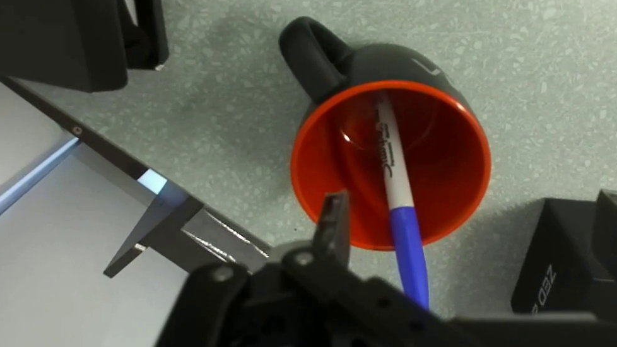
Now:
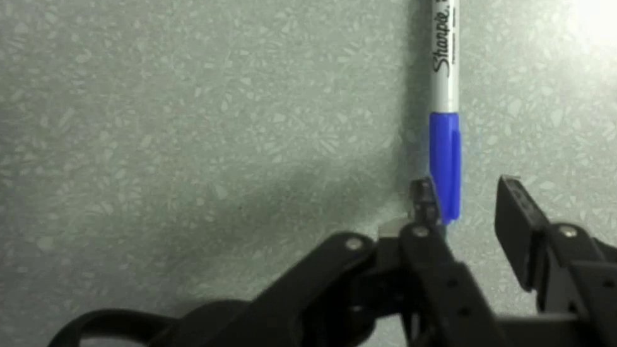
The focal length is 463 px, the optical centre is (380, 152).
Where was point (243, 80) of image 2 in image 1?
out of view
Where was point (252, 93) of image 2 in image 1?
out of view
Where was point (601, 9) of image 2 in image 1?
out of view
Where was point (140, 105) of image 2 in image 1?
out of view
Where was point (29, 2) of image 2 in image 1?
out of view
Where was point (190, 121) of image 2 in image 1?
out of view
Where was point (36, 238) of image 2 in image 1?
out of view
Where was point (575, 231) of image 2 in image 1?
on the gripper
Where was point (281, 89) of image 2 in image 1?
out of view
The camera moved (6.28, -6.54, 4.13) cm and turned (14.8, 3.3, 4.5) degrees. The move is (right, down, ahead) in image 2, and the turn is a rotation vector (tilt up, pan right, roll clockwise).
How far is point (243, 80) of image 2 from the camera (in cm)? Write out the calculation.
Match in image 1: out of view, so can't triangulate
Estimated depth: about 20.5 cm
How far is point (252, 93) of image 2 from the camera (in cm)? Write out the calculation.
Match in image 1: out of view, so can't triangulate
Estimated depth: about 20.7 cm
